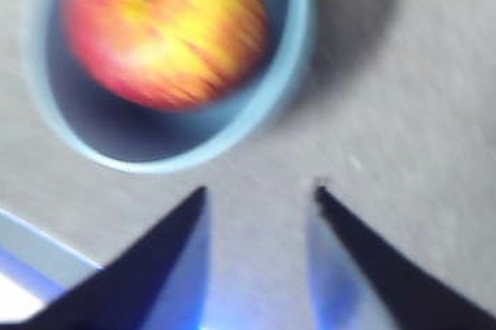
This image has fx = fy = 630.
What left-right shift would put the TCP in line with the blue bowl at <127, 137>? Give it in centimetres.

5.5 centimetres to the left.

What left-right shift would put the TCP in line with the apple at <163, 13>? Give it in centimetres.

3.6 centimetres to the left.

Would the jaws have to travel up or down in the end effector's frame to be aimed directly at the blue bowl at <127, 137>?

Down.

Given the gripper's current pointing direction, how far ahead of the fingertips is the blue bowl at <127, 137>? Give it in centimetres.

11.6 centimetres.

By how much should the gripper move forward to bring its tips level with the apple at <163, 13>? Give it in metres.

0.107 metres.

